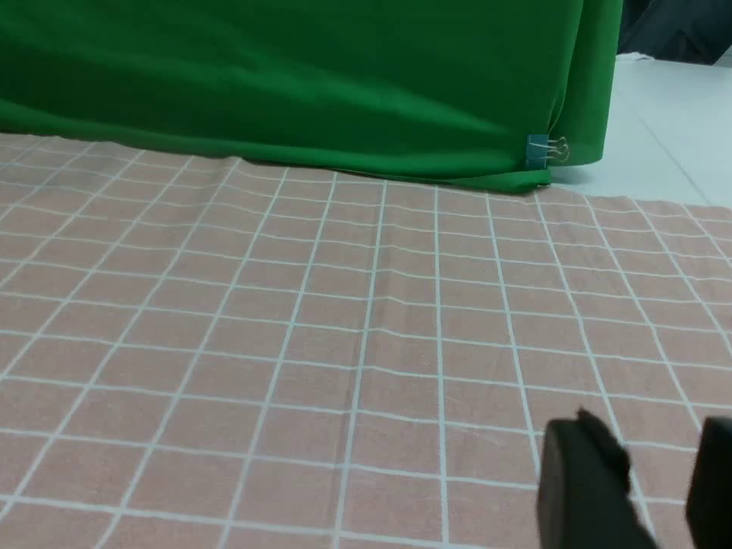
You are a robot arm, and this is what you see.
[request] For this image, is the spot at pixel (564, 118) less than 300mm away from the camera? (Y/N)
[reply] N.
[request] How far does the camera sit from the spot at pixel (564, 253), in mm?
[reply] Approx. 515mm.
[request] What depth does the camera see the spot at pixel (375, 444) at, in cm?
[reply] Approx. 32.9cm.
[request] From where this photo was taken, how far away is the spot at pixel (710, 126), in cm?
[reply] Approx. 84.6cm.
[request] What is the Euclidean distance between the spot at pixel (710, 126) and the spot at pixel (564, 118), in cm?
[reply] Approx. 33.9cm.
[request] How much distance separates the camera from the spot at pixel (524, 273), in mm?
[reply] Approx. 485mm.
